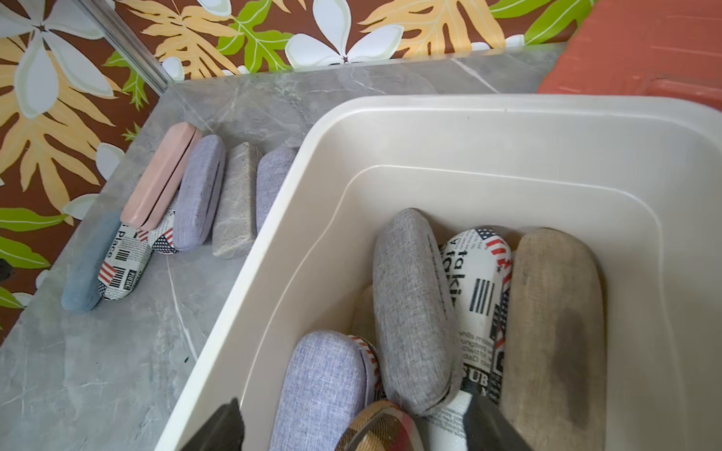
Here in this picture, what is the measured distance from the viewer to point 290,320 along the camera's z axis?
222 millimetres

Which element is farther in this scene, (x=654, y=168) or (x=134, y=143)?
(x=134, y=143)

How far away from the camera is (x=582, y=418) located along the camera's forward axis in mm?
195

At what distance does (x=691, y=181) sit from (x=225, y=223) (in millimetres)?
428

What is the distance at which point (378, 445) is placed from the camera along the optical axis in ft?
0.539

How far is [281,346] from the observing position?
21.7 centimetres

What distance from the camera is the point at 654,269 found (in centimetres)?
18.4

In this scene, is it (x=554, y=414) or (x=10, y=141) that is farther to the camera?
(x=10, y=141)

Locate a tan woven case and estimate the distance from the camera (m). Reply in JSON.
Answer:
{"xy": [553, 349], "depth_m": 0.205}

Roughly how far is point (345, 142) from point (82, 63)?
0.696m

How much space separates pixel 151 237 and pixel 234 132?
0.705ft

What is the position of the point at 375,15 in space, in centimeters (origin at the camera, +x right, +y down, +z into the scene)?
(2.0, -29.4, 50.3)

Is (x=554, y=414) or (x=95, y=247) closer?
(x=554, y=414)

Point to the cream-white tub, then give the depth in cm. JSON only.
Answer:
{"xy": [534, 109], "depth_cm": 18.6}

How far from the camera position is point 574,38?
36.0cm

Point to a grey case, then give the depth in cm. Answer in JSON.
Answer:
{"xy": [412, 310], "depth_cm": 21.5}

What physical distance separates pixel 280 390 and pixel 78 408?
0.371 metres

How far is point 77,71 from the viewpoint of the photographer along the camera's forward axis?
0.611 m

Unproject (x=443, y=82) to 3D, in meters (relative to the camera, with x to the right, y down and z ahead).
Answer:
(0.113, -0.184, 0.466)

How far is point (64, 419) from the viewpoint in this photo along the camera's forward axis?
1.283ft
